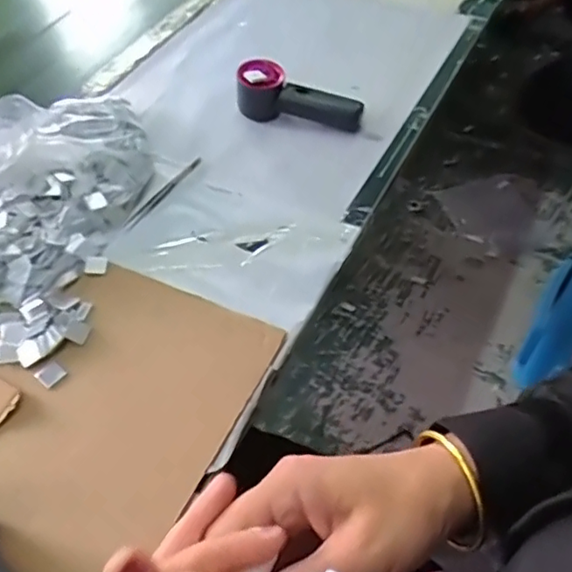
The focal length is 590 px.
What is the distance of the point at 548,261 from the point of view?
152.2cm

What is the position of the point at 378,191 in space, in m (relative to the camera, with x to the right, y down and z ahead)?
(0.104, -0.106, 0.668)

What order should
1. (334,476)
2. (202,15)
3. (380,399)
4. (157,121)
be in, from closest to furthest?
(334,476), (157,121), (202,15), (380,399)

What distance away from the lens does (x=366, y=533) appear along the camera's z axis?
10.54 inches

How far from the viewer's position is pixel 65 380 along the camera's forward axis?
527 millimetres

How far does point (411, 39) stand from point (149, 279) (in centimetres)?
50.7

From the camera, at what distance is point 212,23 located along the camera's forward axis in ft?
2.949

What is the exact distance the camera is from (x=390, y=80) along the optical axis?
81.6cm

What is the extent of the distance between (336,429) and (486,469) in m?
0.949

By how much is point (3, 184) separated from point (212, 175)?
229 millimetres

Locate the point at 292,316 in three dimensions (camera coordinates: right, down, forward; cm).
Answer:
(0.6, 2.8, 54.8)

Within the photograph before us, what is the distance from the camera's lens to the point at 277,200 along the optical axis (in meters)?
0.648

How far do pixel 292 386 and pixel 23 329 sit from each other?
33.05 inches

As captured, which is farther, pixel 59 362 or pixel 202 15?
pixel 202 15

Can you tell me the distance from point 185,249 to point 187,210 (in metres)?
0.061

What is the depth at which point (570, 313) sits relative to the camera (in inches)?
44.38

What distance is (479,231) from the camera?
5.185ft

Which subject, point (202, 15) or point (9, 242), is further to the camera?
point (202, 15)

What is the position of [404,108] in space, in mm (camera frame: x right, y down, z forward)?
(150, -226, 752)

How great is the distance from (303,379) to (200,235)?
0.771m

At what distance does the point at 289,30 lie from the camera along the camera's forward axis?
861 mm

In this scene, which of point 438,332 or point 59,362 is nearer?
point 59,362

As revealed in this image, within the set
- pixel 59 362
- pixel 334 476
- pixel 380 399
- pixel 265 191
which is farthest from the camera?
pixel 380 399
